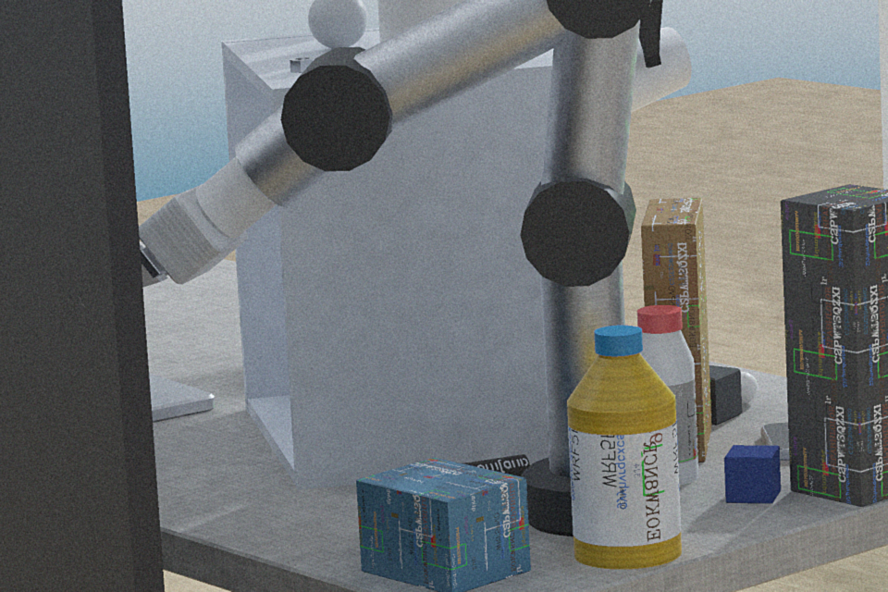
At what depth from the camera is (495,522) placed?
235.1 centimetres

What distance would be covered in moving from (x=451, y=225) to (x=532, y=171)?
0.217 ft

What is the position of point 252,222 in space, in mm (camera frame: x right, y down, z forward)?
(-124, -48, 2456)

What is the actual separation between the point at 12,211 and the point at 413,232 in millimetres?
503

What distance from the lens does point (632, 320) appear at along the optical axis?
6481mm

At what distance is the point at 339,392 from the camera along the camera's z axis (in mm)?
2591

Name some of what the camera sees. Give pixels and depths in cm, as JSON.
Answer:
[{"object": "block", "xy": [752, 474], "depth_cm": 249.8}, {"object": "box", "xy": [443, 525], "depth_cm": 232.8}]

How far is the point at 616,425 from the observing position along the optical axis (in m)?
2.351

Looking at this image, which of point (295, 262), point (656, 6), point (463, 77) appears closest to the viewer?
point (463, 77)

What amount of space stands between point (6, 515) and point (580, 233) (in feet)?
1.431

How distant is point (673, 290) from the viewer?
2589mm

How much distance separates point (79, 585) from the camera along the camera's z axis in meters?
2.142

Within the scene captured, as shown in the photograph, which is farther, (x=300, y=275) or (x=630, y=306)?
(x=630, y=306)

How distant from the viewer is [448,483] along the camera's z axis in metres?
2.361

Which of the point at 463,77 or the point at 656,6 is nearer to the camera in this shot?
the point at 463,77

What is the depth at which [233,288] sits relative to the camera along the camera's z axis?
10.708ft

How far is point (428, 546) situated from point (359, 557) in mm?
99

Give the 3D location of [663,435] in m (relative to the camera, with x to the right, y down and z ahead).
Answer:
(0.137, 0.087, 2.363)
